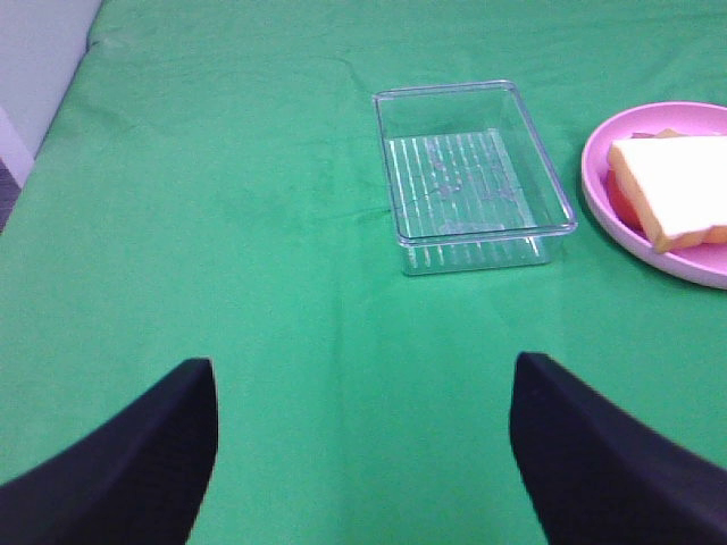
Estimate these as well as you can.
In terms of distance to the camera, between point (x=407, y=529) and point (x=50, y=110) the larger belongs to point (x=50, y=110).
Relative to the camera, point (x=308, y=32) sits at a depth of 695 mm.
For point (x=66, y=24) versus point (x=303, y=516), the deeper object is point (x=66, y=24).
Between point (x=584, y=454) and point (x=273, y=95), the one that comes first in depth is point (x=584, y=454).
The distance of point (x=303, y=516) from point (x=308, y=32) is about 558 mm.
